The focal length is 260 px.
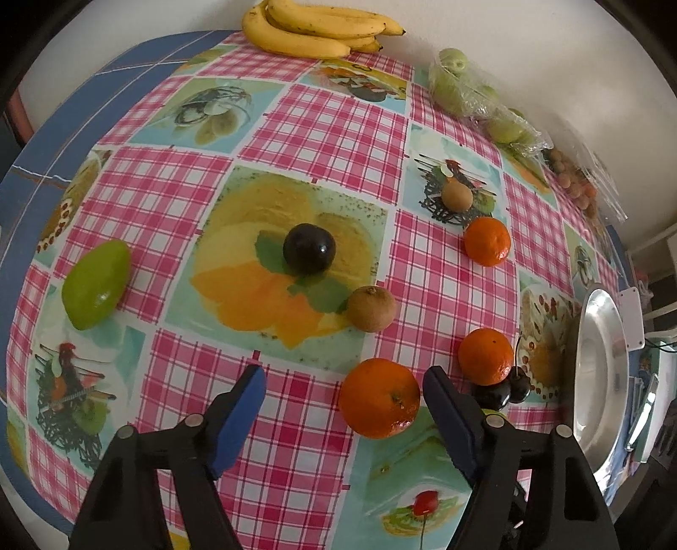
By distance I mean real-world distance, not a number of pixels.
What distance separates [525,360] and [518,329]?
0.028 metres

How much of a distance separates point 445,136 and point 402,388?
0.830 ft

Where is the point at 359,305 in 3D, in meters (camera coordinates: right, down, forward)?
(0.008, 0.004, 0.131)

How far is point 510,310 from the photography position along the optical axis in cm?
18.2

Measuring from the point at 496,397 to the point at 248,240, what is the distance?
183mm

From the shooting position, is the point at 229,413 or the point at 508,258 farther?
the point at 508,258

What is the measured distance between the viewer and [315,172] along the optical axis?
16.9 centimetres

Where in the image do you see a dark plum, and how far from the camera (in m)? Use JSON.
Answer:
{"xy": [308, 249], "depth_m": 0.130}

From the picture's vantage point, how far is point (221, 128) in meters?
0.162

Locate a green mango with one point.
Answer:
(96,290)

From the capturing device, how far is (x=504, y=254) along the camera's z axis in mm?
159

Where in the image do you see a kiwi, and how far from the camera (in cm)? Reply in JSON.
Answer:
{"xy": [371, 307], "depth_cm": 13.0}

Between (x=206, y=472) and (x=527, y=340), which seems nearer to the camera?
(x=206, y=472)

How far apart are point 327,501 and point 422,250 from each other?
0.566 feet

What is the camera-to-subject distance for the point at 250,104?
0.175 meters

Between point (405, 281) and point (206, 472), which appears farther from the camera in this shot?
point (405, 281)

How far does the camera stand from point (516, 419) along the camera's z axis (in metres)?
0.158

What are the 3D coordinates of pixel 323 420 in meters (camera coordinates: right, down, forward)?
(-0.010, 0.066, 0.129)

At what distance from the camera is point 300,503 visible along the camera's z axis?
0.110m

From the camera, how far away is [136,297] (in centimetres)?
11.9
